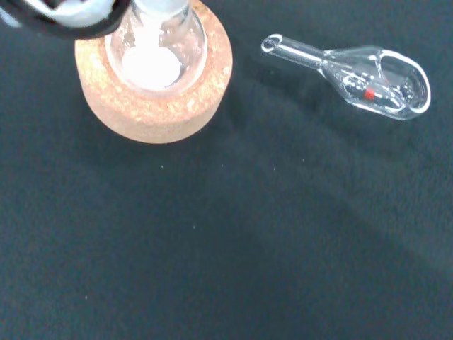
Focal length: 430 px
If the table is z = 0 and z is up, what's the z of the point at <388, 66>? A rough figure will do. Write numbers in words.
one inch

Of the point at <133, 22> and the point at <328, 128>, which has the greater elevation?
the point at <133, 22>

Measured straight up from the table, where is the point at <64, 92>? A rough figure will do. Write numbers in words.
zero inches

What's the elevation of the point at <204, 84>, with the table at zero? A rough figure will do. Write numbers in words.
one inch

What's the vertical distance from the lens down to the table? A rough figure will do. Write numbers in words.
nine inches

